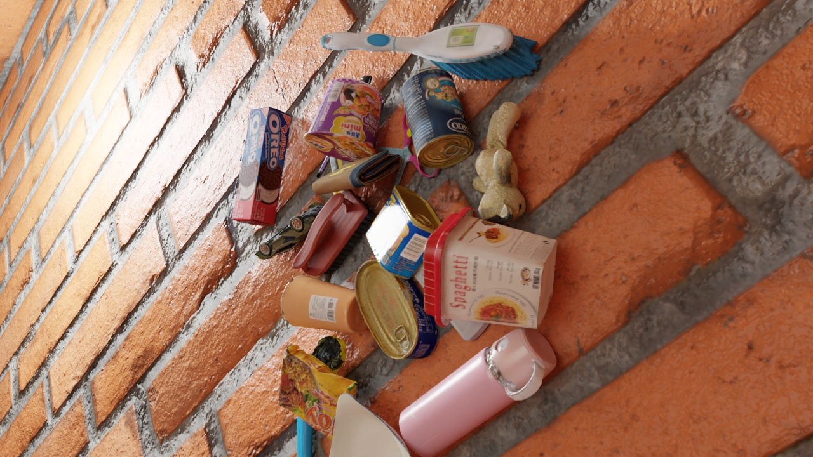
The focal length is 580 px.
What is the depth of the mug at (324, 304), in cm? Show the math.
Edge pixels: (280, 306), (363, 317)
True size across the line of sight ≈ 12.1 cm
Size in the image = √((363 − 280)² + (317 − 306)²) = 84 px
Depth = focal length × true size ÷ size in the image = 580 × 12.1 ÷ 84 = 83.5 cm
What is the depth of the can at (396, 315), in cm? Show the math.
Edge pixels: (372, 260), (416, 359)
True size across the line of sight ≈ 14.5 cm
Size in the image = √((416 − 372)² + (359 − 260)²) = 108 px
Depth = focal length × true size ÷ size in the image = 580 × 14.5 ÷ 108 = 77.9 cm
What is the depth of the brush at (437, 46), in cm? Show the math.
Edge pixels: (321, 43), (536, 43)
True size across the line of sight ≈ 29.2 cm
Size in the image = 536 − 321 = 215 px
Depth = focal length × true size ÷ size in the image = 580 × 29.2 ÷ 215 = 78.8 cm
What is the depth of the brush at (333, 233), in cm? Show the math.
Edge pixels: (359, 198), (303, 272)
True size across the line of sight ≈ 13.9 cm
Size in the image = √((359 − 303)² + (272 − 198)²) = 93 px
Depth = focal length × true size ÷ size in the image = 580 × 13.9 ÷ 93 = 86.7 cm
